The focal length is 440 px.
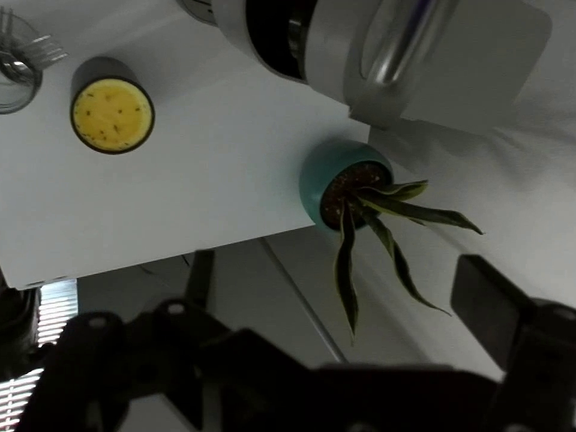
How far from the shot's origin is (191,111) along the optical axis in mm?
612

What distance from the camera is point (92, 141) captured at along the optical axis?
0.480m

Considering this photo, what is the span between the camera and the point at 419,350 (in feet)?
3.469

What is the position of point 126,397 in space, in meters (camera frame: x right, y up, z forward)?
(-0.041, -0.046, 0.109)

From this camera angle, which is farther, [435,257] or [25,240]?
[435,257]

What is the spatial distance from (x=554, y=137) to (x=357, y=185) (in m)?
0.301

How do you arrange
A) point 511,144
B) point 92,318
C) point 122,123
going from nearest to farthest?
point 92,318, point 122,123, point 511,144

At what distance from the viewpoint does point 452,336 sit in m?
0.960

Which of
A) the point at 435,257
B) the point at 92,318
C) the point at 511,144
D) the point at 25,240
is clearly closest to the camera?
the point at 92,318

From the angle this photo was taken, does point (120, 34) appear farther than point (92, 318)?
Yes

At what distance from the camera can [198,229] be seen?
0.718m

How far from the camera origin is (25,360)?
1.002 meters

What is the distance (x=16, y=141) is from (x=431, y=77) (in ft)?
1.611

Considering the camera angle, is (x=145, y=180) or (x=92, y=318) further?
(x=145, y=180)

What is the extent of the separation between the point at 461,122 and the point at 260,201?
1.280 ft

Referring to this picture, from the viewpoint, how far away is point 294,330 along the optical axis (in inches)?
42.24

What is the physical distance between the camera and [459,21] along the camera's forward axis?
35.6 cm

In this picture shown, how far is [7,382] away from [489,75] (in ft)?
3.836

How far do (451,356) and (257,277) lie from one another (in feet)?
1.659

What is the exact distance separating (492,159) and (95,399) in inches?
32.11

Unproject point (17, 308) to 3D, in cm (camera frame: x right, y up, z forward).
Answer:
(-60.0, -20.5, 93.7)

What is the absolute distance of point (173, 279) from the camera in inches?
47.19

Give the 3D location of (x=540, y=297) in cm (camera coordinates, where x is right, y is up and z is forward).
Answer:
(41.5, -13.5, 75.9)
